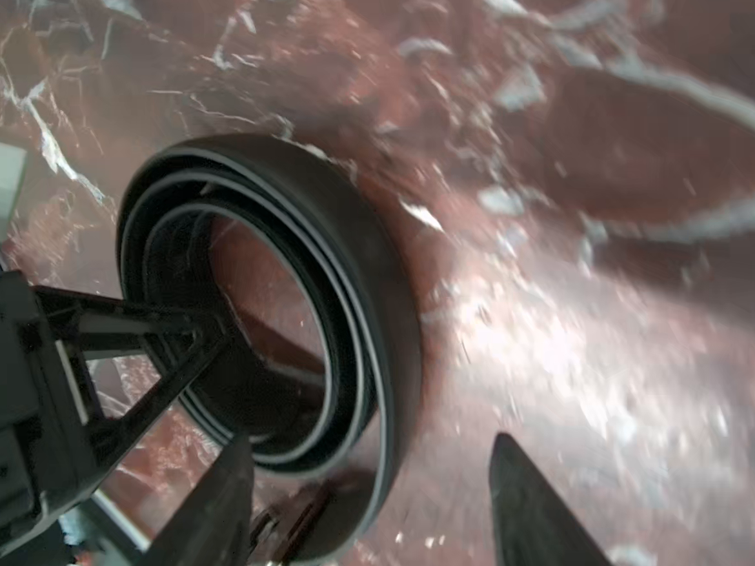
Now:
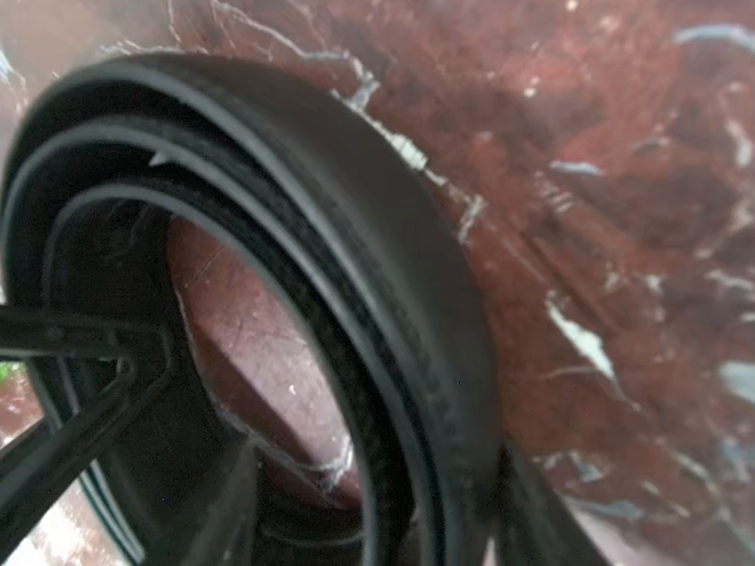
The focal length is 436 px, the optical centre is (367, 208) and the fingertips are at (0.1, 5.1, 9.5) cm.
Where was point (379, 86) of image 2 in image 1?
[293, 124]
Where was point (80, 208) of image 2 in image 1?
[157, 232]
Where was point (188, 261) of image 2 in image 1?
[227, 270]
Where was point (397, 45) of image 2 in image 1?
[295, 101]
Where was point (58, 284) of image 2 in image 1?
[155, 295]
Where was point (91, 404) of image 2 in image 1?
[182, 357]
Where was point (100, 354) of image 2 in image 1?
[182, 329]
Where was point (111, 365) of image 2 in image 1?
[190, 336]
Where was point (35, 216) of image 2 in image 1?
[135, 252]
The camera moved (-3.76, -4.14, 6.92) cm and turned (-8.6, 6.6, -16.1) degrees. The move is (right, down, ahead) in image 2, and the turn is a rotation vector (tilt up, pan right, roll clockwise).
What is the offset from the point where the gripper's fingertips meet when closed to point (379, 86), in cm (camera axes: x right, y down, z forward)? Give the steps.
In image 1: (293, 124)
Lens distortion: small
Without the rotation = (293, 124) rotated by (8.6, -6.6, 16.1) degrees = (274, 25)
Shift in x = 274 - 379 = -105 px
Pixels from centre = 274 - 367 = -93 px
Depth = (focal length × move right - pixels from centre × move ahead) / shift = (436 × (-3.76) - (-93) × 6.92) / (-105) = (-1639.36 - (-643.56)) / (-105) = -995.8 / (-105) = 9.5 cm
Right of the camera ≈ 0.3 cm
Down from the camera ≈ -2.5 cm
Offset = (right, down, depth) - fingertips = (0.3, -2.5, 9.5) - (0.1, 5.1, 9.5) = (0.2, -7.6, 0.0) cm
If I closed now, would that point be between the fingertips? no
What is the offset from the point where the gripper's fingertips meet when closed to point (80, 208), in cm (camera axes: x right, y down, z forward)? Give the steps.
In image 1: (157, 232)
Lens distortion: small
Without the rotation = (157, 232) rotated by (8.6, -6.6, 16.1) degrees = (100, 95)
Shift in y = 95 - 208 = -113 px
Pixels from centre = 95 - 208 = -113 px
Depth = (focal length × move down - pixels from centre × move ahead) / shift = (436 × (-4.14) - (-113) × 6.92) / (-113) = (-1805.04 - (-781.96)) / (-113) = -1023.08 / (-113) = 9.1 cm
Right of the camera = (x - centre x) × depth / focal length = (80 - 367) × 9.1 / 436 = -6.0 cm
Down from the camera = (y - centre y) × depth / focal length = (208 - 208) × 9.1 / 436 = 0.0 cm
Offset = (right, down, depth) - fingertips = (-6.0, 0.0, 9.1) - (0.1, 5.1, 9.5) = (-6.1, -5.1, -0.4) cm
If I closed now, would that point be between the fingertips? no
